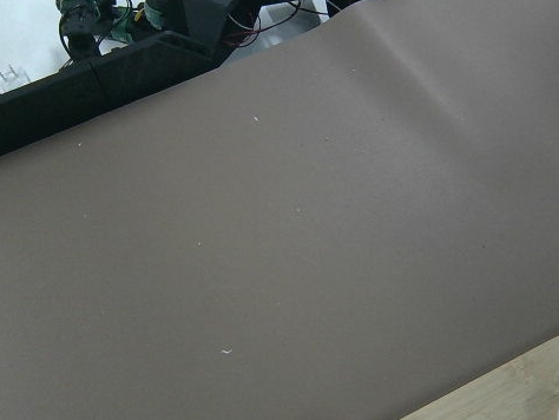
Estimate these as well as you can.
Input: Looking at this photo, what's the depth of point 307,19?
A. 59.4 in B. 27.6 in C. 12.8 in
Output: B
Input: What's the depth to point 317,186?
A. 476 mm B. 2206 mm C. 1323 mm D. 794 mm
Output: A
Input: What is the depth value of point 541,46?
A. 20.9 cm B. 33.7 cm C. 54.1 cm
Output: C
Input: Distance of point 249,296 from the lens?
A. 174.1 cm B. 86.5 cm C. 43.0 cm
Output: C
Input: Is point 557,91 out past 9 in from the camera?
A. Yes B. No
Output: A
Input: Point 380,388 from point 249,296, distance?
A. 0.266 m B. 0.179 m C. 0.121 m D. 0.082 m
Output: C
